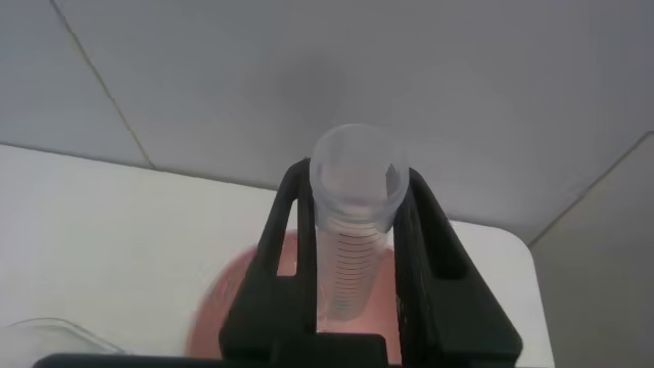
Estimate the camera's range to the tube at (353,246).
118 mm

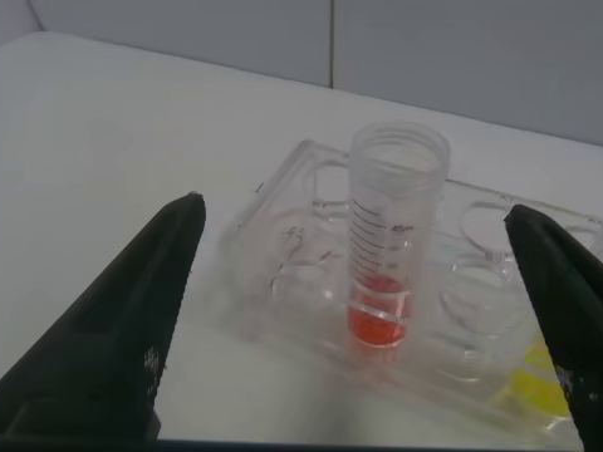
Estimate the camera's range to the spot at (59,261).
252 mm

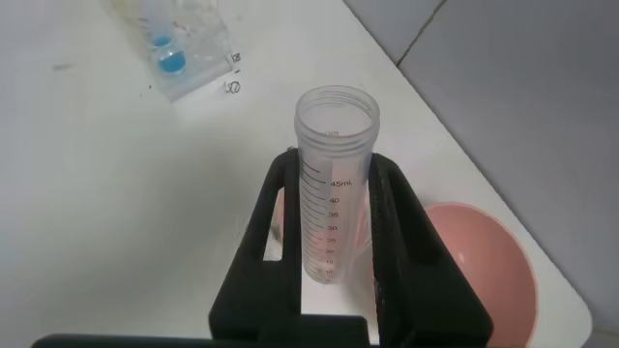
Estimate the camera's range to the spot at (478,104).
335 mm

